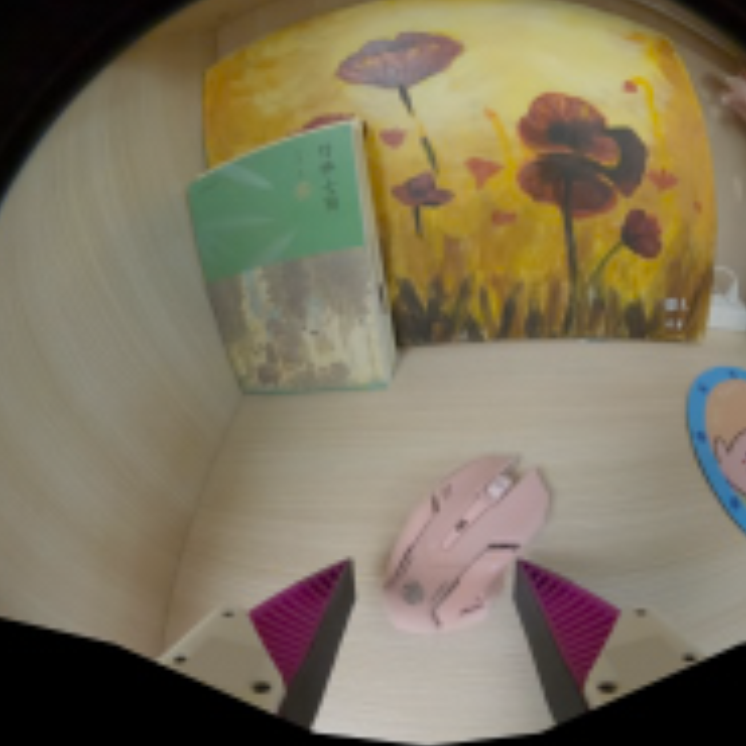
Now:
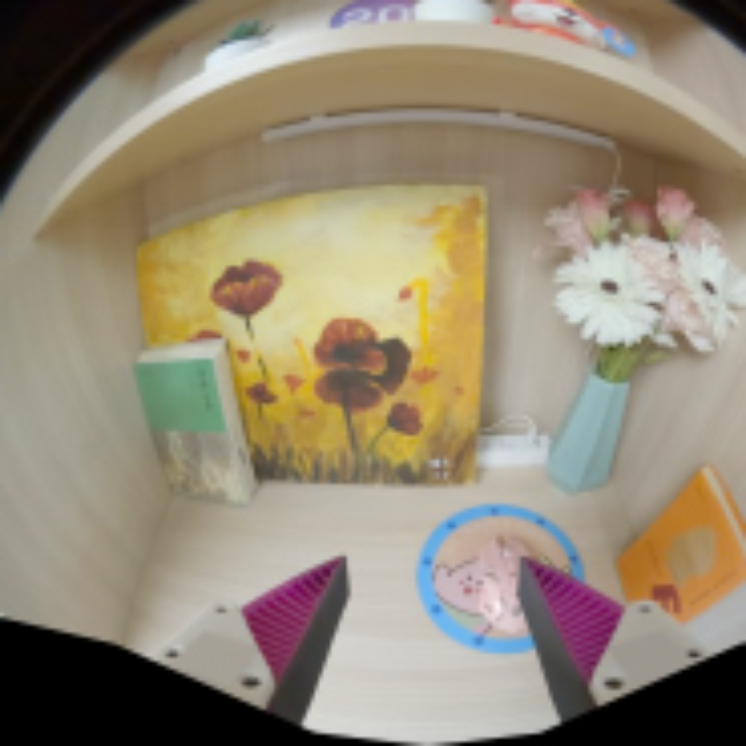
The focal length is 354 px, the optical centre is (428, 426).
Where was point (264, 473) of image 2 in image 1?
[411, 335]
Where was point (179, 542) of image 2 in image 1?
[259, 465]
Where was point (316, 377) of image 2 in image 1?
[521, 162]
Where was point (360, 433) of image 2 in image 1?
[583, 251]
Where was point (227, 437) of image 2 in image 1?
[365, 255]
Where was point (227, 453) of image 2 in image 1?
[360, 286]
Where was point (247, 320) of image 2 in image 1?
[404, 91]
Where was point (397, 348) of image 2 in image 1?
[630, 139]
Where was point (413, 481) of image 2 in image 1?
[639, 333]
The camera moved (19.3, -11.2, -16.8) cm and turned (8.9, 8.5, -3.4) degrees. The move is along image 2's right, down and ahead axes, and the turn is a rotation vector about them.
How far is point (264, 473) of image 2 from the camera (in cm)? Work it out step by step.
In image 1: (411, 335)
Lens distortion: too large to triangulate
Depth: about 50.5 cm
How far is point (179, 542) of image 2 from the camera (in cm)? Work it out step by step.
In image 1: (259, 465)
Lens distortion: too large to triangulate
Depth: about 41.8 cm
